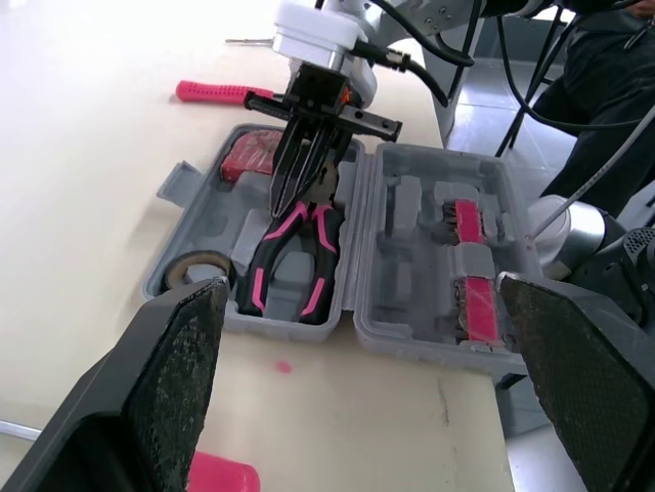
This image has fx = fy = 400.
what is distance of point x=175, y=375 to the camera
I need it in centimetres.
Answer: Estimated at 6.9 centimeters.
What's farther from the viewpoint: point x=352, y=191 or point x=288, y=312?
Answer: Point x=352, y=191, I'd say.
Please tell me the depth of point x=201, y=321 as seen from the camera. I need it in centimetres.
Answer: Its depth is about 8.2 centimeters.
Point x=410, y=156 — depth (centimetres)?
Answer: 33.6 centimeters, roughly.
